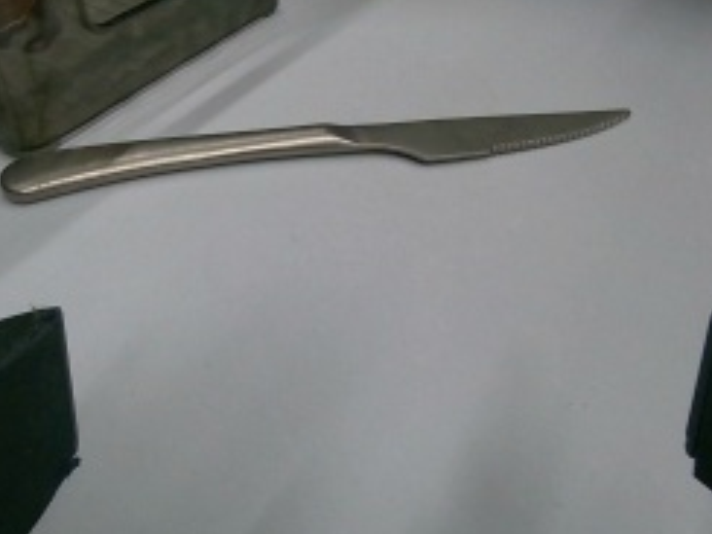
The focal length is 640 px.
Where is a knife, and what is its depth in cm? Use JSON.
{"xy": [290, 144], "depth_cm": 21.8}
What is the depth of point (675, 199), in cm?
22.2
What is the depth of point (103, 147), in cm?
20.9
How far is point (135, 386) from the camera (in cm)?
15.6
